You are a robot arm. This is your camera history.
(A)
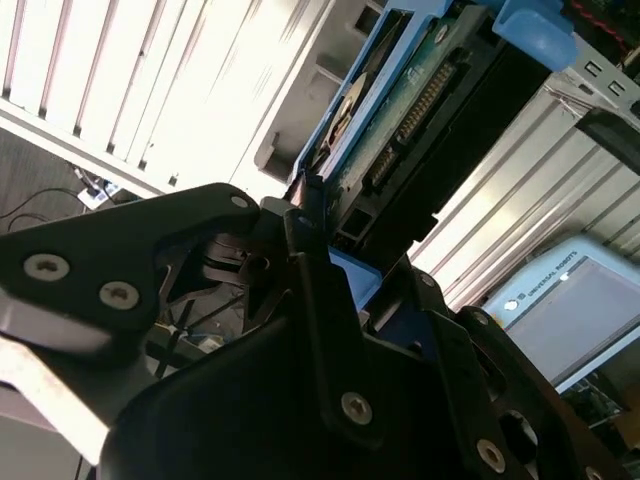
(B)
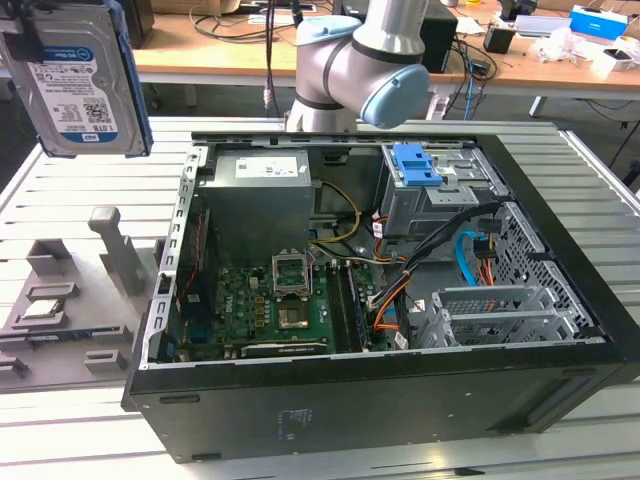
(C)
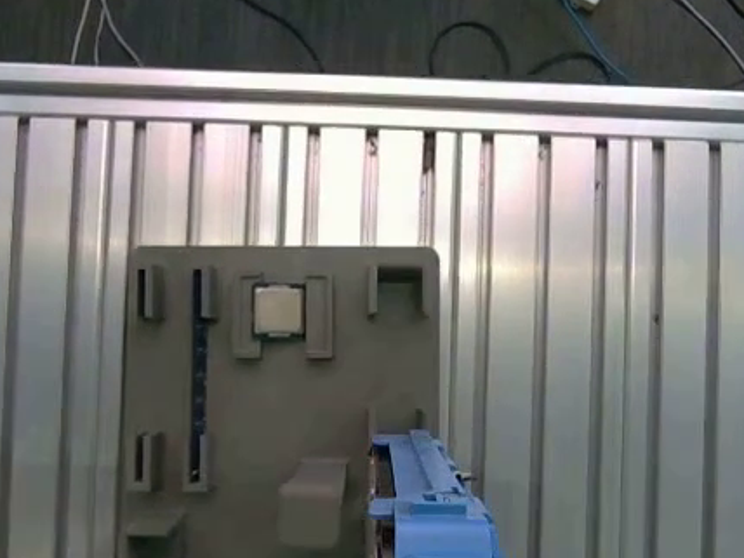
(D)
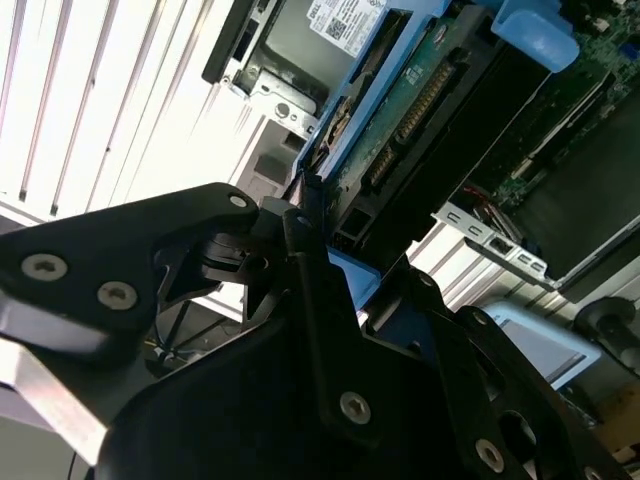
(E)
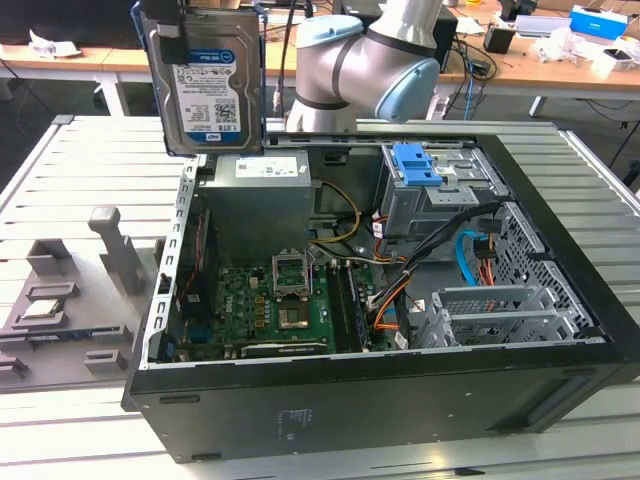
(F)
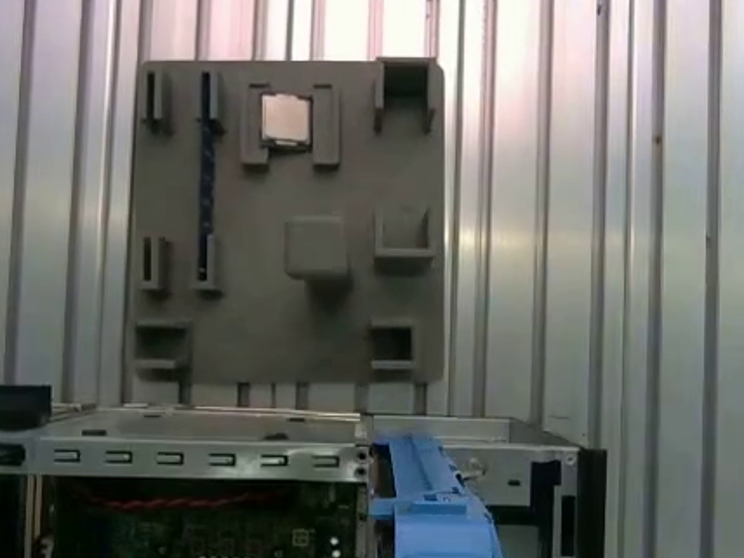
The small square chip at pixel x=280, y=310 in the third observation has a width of 3.3 centimeters.
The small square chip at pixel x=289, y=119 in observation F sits 45.7 centimeters from the camera.
